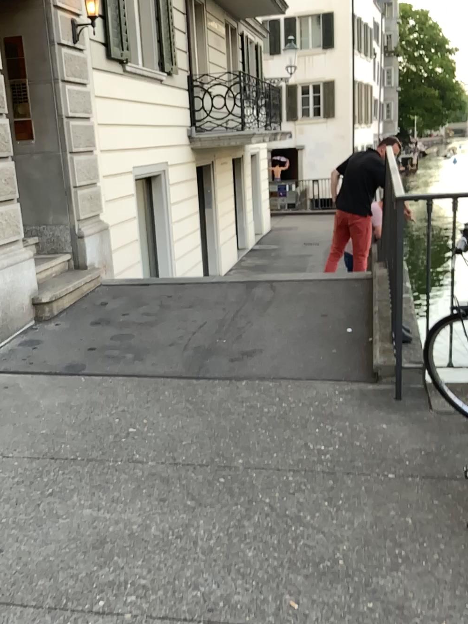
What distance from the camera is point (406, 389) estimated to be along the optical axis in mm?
4418

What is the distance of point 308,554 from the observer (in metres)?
2.66

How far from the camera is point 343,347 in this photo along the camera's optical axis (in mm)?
5011

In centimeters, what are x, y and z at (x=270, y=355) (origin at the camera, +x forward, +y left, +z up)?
(496, -24, -28)

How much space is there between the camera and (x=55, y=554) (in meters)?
2.68

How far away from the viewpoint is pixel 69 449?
363 cm

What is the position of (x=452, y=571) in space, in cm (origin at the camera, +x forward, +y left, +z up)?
(253, -74, -88)

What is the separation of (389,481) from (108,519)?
1.21 m

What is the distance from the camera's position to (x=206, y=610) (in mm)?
2351

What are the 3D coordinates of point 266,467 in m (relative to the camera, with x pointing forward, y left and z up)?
(3.40, -0.15, -0.71)

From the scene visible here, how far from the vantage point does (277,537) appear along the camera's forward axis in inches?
110

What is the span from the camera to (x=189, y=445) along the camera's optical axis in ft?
11.9

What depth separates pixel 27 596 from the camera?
243cm
